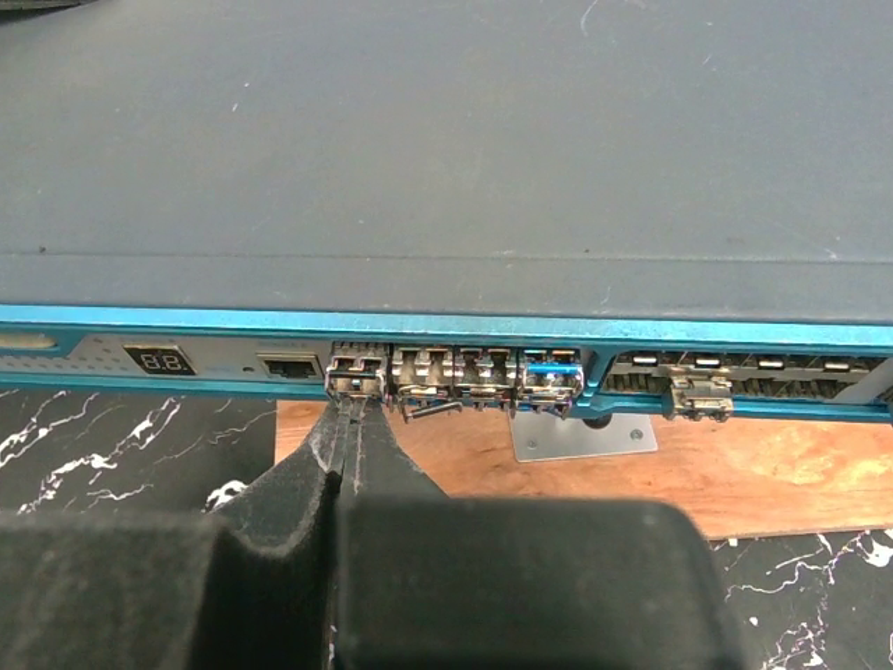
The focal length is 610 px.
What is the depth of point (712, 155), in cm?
15.0
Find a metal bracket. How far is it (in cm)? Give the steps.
Location: (553, 438)
Opposite edges: (512, 436), (653, 436)
Span in the image = 653 - 512 = 141 px
True span: about 9.9 cm
Distance = focal length * true span / span in the image = 610 * 9.9 / 141 = 42.8 cm
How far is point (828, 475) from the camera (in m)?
0.41
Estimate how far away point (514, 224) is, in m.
0.14
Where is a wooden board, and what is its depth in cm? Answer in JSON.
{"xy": [766, 478], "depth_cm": 40.9}
